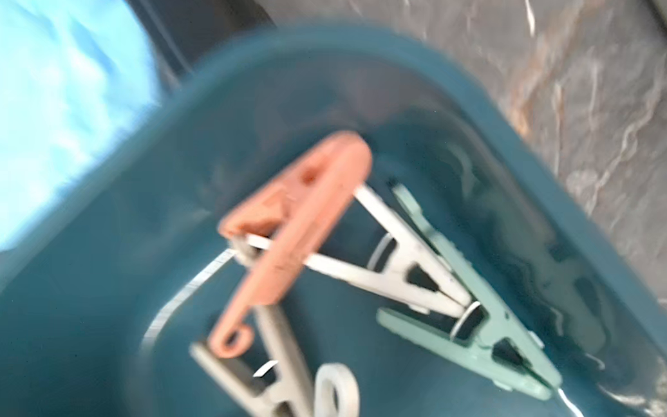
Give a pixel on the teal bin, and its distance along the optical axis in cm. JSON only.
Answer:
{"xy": [429, 64], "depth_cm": 9.9}

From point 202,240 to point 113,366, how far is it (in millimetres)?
54

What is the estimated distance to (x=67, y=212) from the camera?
11.3 cm

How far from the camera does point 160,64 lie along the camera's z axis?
193mm

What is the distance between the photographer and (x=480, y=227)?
13.4cm

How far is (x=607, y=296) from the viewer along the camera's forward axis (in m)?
0.086

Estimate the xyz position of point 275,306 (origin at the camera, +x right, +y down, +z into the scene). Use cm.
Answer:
(-2.0, 3.3, 15.1)

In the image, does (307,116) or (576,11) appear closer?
(307,116)

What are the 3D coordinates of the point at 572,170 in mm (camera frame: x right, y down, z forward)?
(82, -12, 147)

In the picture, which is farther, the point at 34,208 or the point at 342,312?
the point at 34,208

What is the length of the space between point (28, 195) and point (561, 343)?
0.702ft

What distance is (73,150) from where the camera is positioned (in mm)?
192

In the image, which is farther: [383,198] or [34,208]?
[34,208]

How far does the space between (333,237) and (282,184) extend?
0.027 metres

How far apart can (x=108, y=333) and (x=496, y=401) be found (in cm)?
13.4

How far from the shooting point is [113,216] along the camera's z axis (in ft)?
0.397

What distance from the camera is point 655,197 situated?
0.458ft

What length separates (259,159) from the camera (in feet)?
0.441
